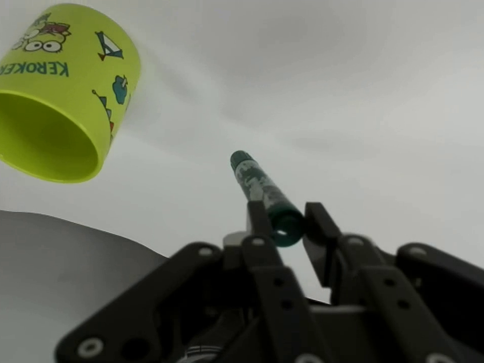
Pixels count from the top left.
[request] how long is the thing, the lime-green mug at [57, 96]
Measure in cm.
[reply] Probably 12.5 centimetres.
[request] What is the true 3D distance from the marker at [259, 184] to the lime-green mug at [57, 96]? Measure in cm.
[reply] They're about 12.5 centimetres apart.
